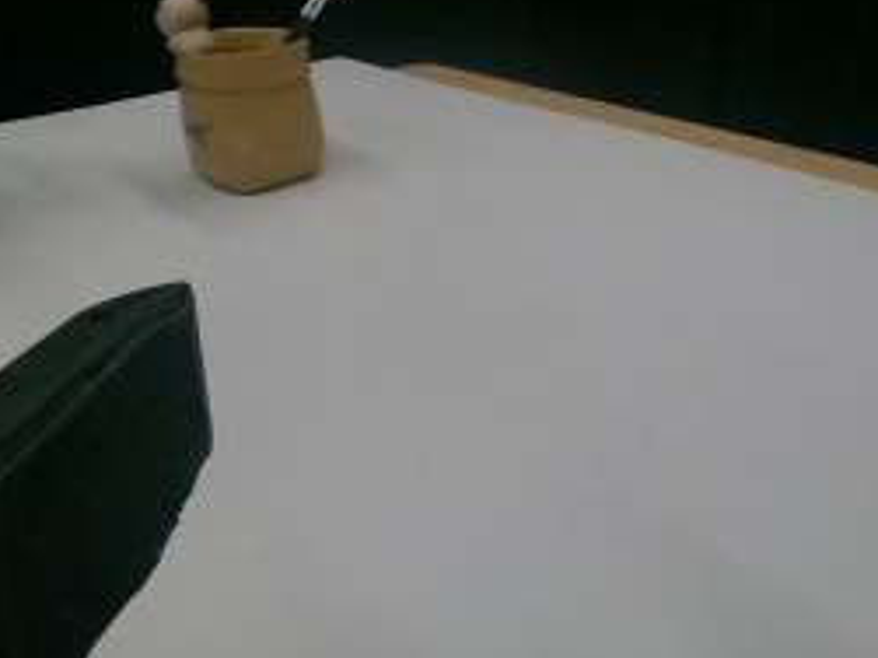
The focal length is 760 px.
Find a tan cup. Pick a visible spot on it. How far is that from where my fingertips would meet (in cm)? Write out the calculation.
Where the fingertips would meet: at (566, 299), depth ≈ 11.2 cm
Tan cup: at (253, 117), depth ≈ 40.7 cm
Ahead = object depth − fingertip depth = 40.7 − 11.2 = 29.5 cm
Right of the fingertips ≈ -14.4 cm
Down from the fingertips ≈ -8.0 cm
Distance = √(ahead² + right² + down²) = √(29.5² + (-14.4)² + (-8.0)²) = 33.8 cm
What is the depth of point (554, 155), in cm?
47.8
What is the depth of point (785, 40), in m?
1.54
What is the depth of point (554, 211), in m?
0.40
